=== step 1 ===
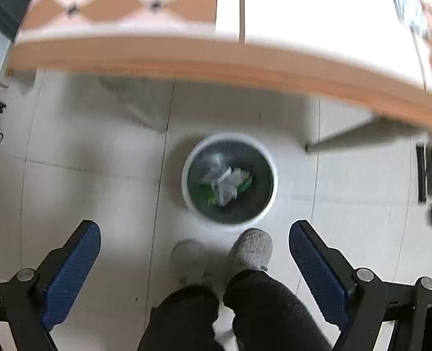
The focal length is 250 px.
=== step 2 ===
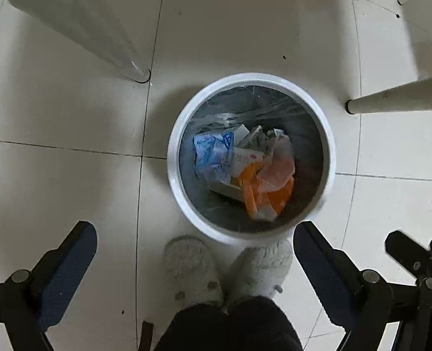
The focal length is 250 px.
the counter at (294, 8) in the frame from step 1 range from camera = 8.4 inches
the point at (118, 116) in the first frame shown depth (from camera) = 37.4 inches
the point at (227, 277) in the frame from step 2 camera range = 28.7 inches
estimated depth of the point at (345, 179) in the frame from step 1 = 40.9 inches
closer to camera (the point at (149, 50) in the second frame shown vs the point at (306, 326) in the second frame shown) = The point at (149, 50) in the second frame shown
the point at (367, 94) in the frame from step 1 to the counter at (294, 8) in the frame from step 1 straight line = 4.6 inches
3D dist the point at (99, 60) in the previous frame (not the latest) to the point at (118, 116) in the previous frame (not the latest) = 32.1 inches
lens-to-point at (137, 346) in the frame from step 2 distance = 29.5 inches
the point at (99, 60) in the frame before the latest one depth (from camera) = 7.8 inches
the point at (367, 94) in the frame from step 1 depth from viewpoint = 8.5 inches
